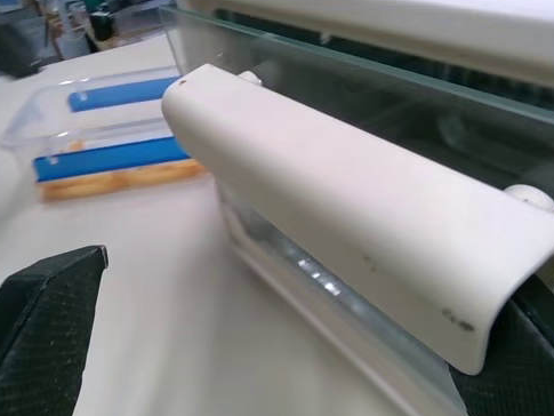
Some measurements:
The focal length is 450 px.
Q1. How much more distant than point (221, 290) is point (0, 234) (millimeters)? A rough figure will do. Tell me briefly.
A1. Relative to point (221, 290), point (0, 234) is further back by 74 millimetres.

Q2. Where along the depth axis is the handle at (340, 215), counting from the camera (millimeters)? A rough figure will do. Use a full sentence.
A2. The distance from the camera to the handle at (340, 215) is 89 millimetres.

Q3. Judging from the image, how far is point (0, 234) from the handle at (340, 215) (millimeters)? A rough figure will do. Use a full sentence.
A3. The real-world distance between point (0, 234) and the handle at (340, 215) is approximately 360 millimetres.

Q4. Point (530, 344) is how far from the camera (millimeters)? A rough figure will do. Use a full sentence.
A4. The estimated depth of point (530, 344) from the camera is 66 millimetres.

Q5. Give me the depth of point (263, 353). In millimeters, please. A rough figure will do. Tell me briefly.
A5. Judging by eye, point (263, 353) is 241 millimetres from the camera.

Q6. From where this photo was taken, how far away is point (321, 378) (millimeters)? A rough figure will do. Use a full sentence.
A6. Relative to the camera, point (321, 378) sits at a depth of 225 millimetres.

